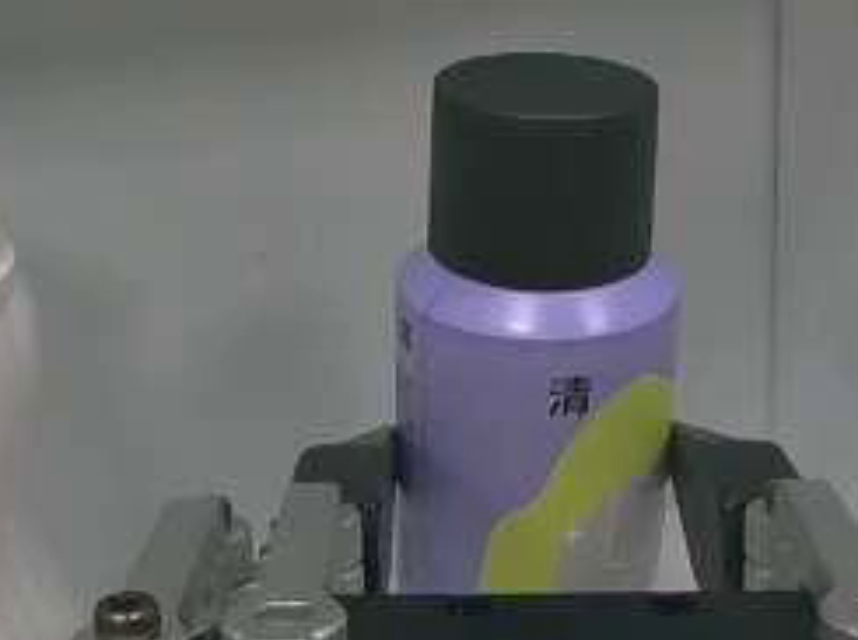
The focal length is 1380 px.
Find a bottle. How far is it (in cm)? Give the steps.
Pixel: (537, 295)
Opposite edges: (397, 323), (677, 323)
Size in the image = 677 - 397 = 280 px
Physical size ≈ 3.9 cm
Depth = focal length × physical size / size in the image = 1380 × 3.9 / 280 = 19.2 cm
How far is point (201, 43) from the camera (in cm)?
26.5
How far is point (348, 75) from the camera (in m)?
0.276
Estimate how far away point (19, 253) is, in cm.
26.4
